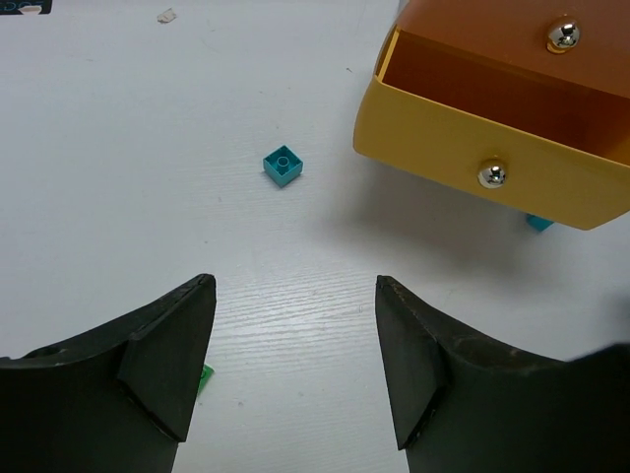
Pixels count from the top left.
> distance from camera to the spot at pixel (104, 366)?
Around 2.8 in
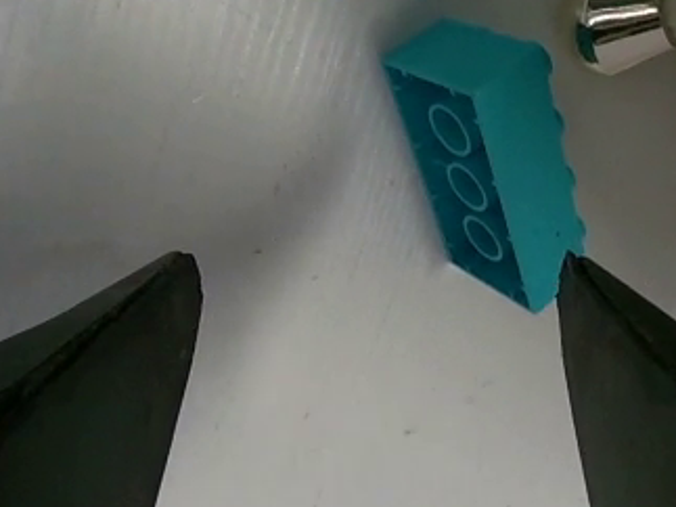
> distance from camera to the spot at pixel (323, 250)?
Around 7.4 in
